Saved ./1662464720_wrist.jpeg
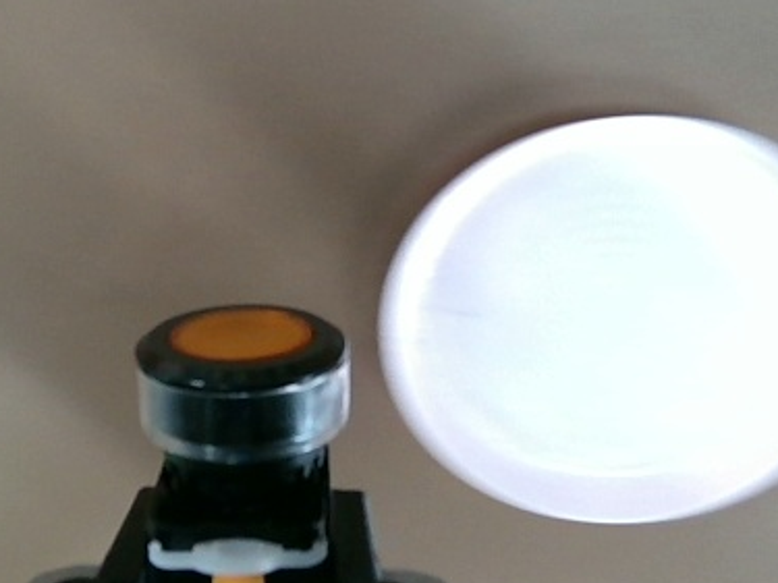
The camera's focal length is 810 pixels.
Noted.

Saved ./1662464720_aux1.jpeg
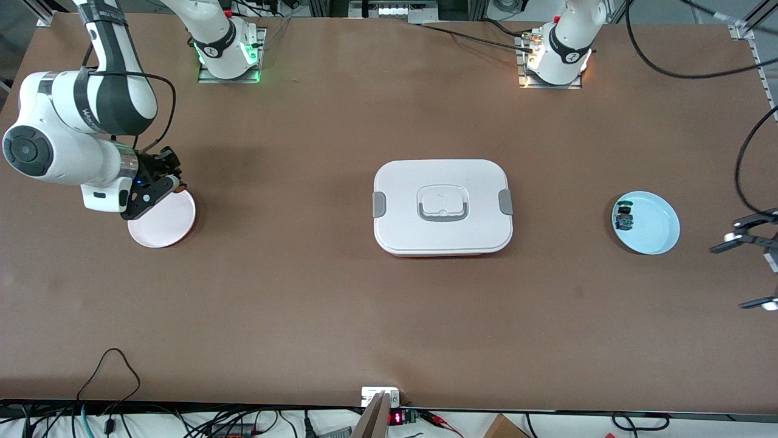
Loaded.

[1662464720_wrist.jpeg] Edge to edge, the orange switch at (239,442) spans 3.3 cm.
